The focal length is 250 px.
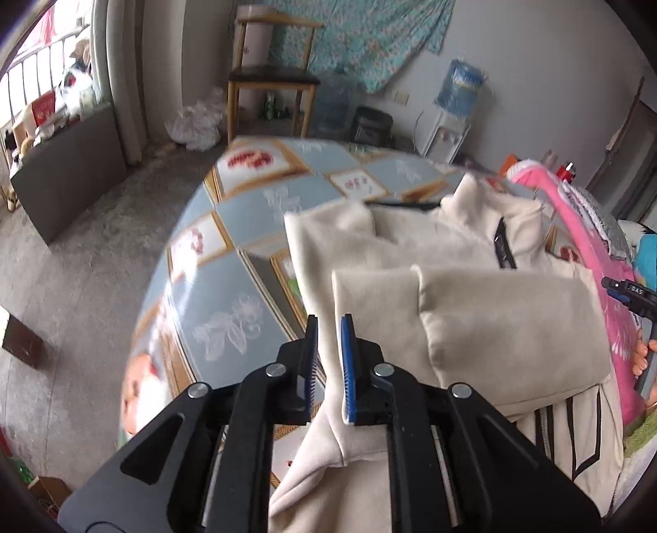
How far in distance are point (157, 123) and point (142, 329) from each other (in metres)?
1.477

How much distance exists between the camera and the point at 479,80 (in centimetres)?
107.2

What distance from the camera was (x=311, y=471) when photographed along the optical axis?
10.7cm

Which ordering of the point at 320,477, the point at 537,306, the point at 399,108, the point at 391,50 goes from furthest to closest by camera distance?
the point at 399,108 > the point at 391,50 > the point at 537,306 > the point at 320,477

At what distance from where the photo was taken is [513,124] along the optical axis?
1397mm

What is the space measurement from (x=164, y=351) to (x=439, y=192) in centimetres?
39.0

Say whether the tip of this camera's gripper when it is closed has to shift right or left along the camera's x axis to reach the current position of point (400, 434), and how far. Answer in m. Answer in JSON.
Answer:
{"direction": "right", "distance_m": 0.018}

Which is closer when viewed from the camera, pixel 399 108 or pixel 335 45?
pixel 335 45

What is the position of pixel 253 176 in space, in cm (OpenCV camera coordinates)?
(-9.2, -10.3, 28.5)

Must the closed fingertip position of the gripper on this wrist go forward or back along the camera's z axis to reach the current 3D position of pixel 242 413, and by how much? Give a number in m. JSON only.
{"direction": "back", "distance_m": 0.075}

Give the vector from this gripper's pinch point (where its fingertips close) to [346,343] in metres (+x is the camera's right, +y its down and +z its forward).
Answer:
(0.007, -0.003, -0.036)

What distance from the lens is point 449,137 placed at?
1.460m

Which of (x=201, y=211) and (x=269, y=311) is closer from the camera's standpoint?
(x=269, y=311)

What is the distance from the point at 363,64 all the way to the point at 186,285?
1749mm

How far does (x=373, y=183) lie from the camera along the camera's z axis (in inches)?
12.72

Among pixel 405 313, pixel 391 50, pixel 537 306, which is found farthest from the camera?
pixel 391 50

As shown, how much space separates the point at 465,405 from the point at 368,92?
179.9 centimetres

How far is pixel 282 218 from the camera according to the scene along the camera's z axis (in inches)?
9.76

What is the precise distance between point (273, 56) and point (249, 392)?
71.77 inches

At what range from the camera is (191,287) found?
0.186 metres

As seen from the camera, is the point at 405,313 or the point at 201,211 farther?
the point at 201,211

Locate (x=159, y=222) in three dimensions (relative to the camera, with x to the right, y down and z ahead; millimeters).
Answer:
(-641, -145, 791)

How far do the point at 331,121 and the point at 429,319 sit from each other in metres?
1.603

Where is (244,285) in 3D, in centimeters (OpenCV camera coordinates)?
(-6.8, 2.0, 19.3)

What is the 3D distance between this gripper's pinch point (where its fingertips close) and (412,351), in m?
0.071

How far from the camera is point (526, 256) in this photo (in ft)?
0.936

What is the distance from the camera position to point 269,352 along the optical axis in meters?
0.166
